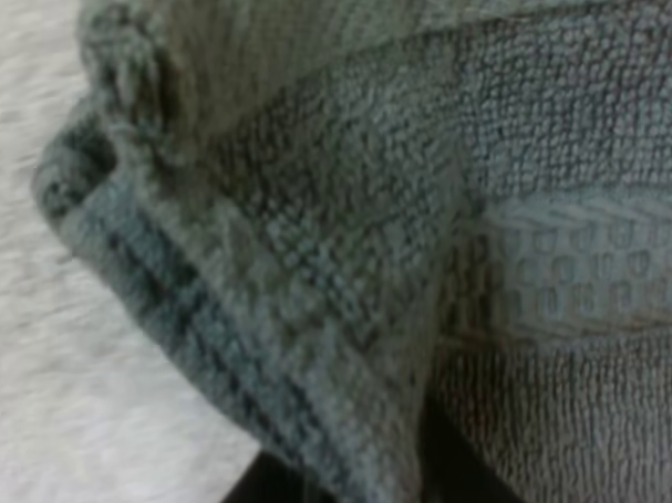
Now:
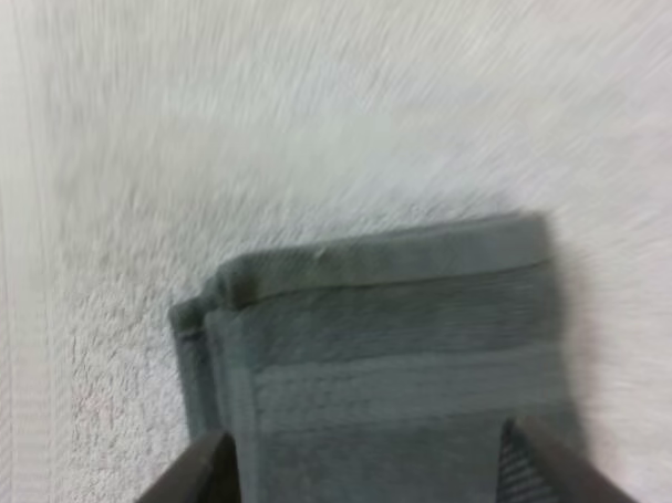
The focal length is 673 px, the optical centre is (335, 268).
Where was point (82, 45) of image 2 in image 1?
out of view
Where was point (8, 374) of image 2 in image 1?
out of view
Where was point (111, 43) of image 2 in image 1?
out of view
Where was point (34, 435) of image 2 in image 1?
out of view
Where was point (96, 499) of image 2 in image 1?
out of view
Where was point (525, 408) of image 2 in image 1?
out of view
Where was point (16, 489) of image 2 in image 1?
out of view
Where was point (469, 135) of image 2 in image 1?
out of view
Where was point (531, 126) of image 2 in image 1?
out of view
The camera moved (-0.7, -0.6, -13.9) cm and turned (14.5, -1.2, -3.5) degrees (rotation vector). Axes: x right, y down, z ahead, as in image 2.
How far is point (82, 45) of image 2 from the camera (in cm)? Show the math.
In image 1: out of view, so can't triangulate
Estimated depth ≈ 21.2 cm
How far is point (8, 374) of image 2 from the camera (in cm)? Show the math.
In image 1: out of view, so can't triangulate
Estimated depth ≈ 22.3 cm
